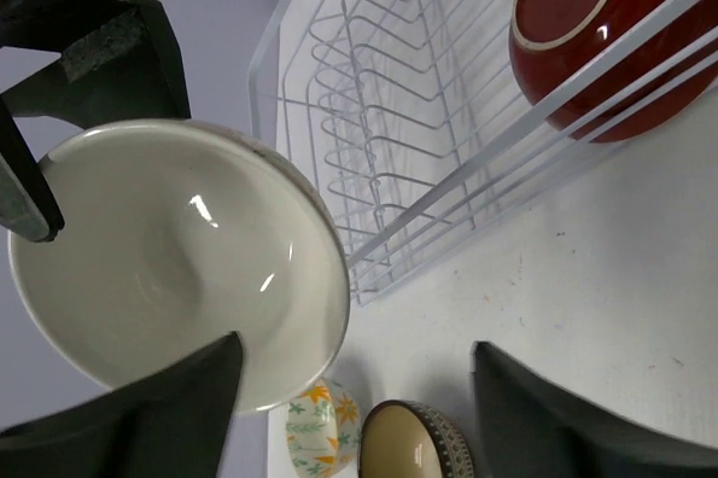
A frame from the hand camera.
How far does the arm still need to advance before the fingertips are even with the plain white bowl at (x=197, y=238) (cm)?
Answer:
About 5.6 centimeters.
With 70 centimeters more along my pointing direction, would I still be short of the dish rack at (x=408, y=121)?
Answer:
No.
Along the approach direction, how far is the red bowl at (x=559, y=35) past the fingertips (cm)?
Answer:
About 15.9 centimeters.
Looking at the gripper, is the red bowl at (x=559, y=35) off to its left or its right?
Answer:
Right.
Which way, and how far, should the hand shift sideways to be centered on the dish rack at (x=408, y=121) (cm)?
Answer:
Right by 3.4 centimeters.
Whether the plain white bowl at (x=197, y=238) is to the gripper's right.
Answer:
No.
